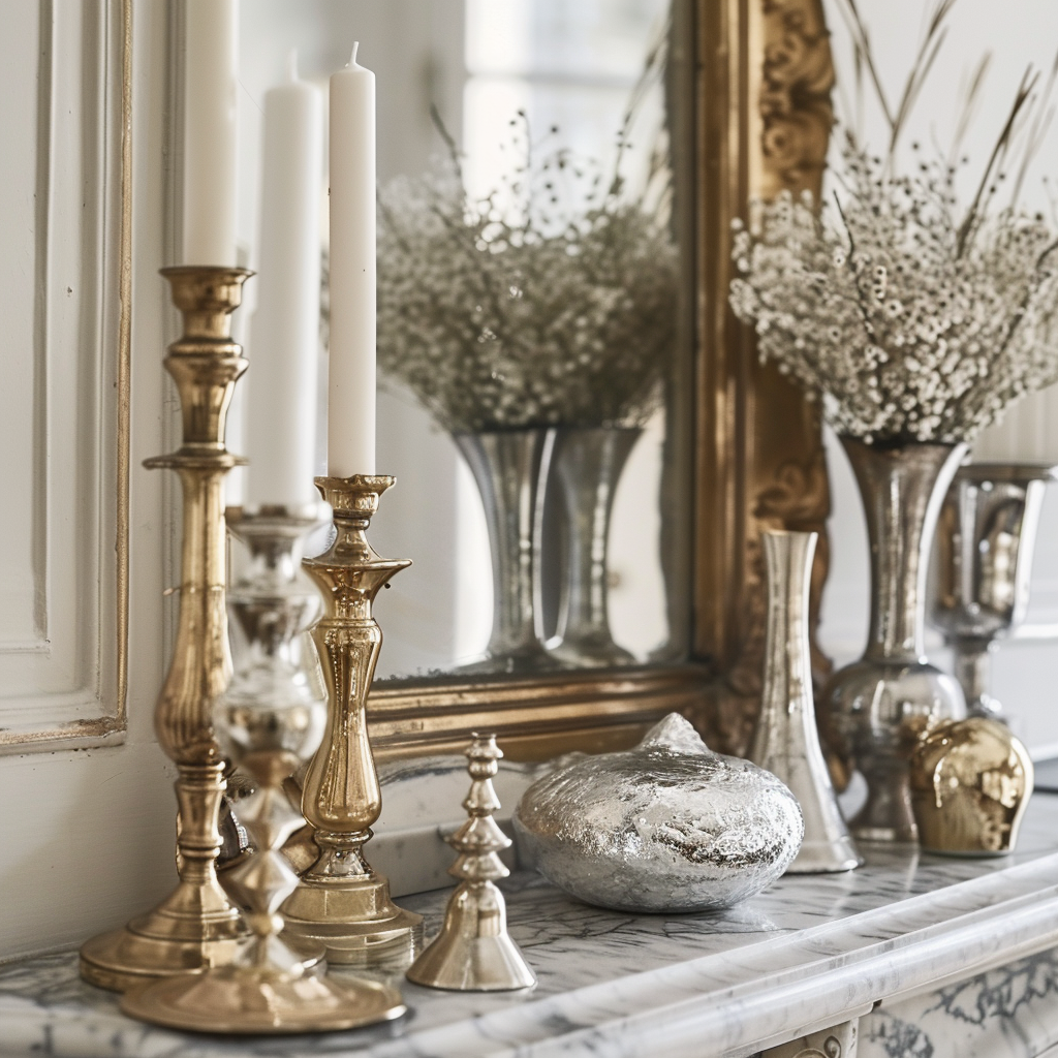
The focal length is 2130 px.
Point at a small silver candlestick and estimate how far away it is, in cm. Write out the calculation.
Location: (270, 753)
Opposite edges: (261, 1028), (274, 508)
Span in the image = sqrt((274 - 261)^2 + (1028 - 508)^2) = 520 px
Physical span ≈ 21.1 cm
Distance = focal length * physical span / span in the image = 2130 * 21.1 / 520 = 86.4 cm
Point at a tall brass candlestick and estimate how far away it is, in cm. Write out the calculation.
Location: (196, 652)
Opposite edges: (165, 974), (213, 271)
Span in the image = sqrt((213 - 165)^2 + (974 - 271)^2) = 705 px
Physical span ≈ 30.7 cm
Distance = focal length * physical span / span in the image = 2130 * 30.7 / 705 = 92.8 cm
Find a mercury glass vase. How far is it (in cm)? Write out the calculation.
Location: (895, 633)
Opposite edges: (882, 840), (905, 443)
Span in the image = sqrt((905 - 882)^2 + (840 - 443)^2) = 398 px
Physical span ≈ 25.0 cm
Distance = focal length * physical span / span in the image = 2130 * 25.0 / 398 = 133.8 cm
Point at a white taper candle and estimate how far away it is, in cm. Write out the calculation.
Location: (288, 303)
Opposite edges: (278, 502), (294, 55)
Span in the image = sqrt((294 - 278)^2 + (502 - 55)^2) = 447 px
Physical span ≈ 18.1 cm
Distance = focal length * physical span / span in the image = 2130 * 18.1 / 447 = 86.2 cm
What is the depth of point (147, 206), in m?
1.046
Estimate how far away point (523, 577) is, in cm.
126.1
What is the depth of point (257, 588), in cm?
85.7
